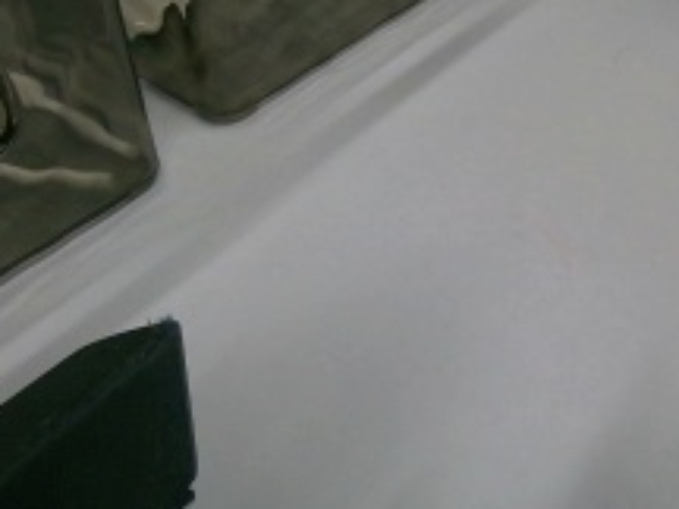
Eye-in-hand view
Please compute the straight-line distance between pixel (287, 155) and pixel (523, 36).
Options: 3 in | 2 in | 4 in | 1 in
4 in
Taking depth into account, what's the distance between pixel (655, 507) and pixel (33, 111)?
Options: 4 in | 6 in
6 in
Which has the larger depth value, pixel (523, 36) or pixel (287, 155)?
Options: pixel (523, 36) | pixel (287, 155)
pixel (523, 36)
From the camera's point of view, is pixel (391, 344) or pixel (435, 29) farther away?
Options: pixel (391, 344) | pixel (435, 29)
pixel (435, 29)
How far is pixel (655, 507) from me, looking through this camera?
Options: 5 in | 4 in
5 in
